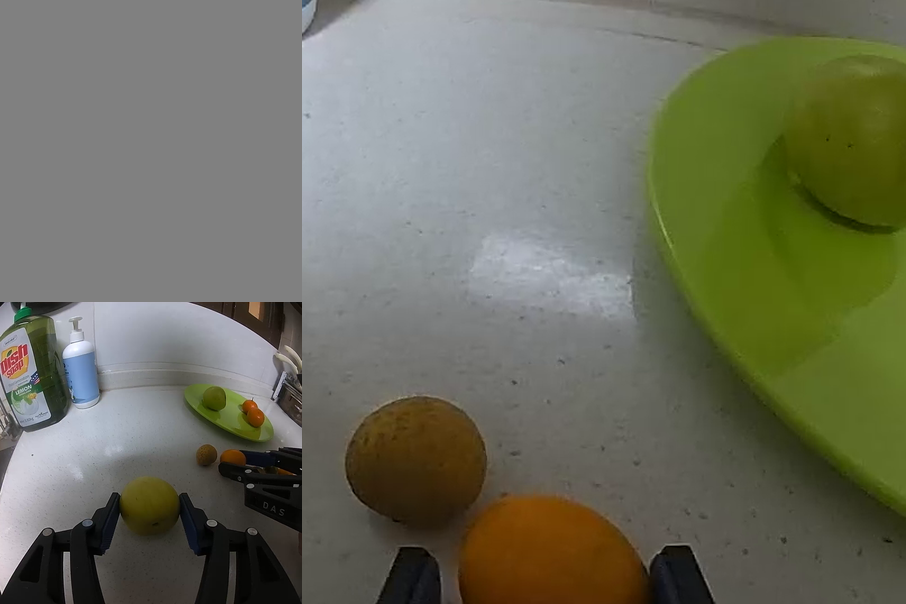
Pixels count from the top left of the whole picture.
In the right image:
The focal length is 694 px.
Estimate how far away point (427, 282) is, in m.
0.187
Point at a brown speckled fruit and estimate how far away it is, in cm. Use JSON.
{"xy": [417, 462], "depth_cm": 13.1}
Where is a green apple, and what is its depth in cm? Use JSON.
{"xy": [868, 155], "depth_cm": 16.6}
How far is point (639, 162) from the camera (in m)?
0.218
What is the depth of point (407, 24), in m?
0.280
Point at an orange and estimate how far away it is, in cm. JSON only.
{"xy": [554, 591], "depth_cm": 11.0}
